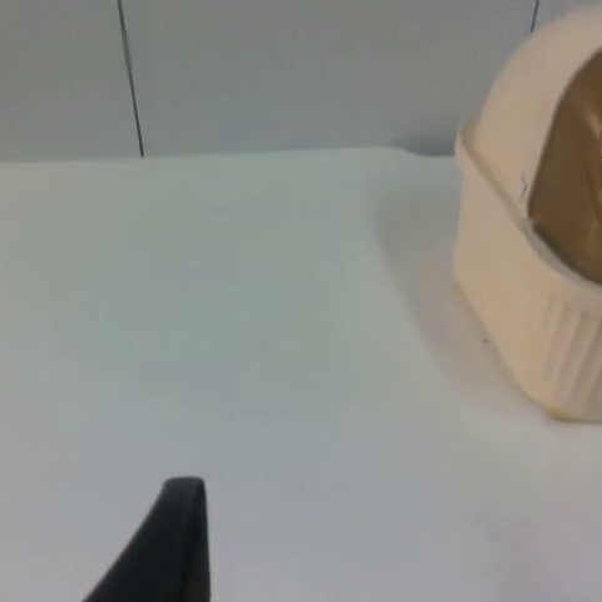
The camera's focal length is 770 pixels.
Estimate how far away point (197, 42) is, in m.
0.770
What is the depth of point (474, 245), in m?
0.614
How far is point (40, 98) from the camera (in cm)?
81.0
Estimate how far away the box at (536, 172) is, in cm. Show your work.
Real span ~ 25.4 cm
Edge pixels: (536, 33), (536, 401)
Span in the image = 401 - 33 = 368 px
Depth = focal length * real span / span in the image = 770 * 25.4 / 368 = 53.1 cm
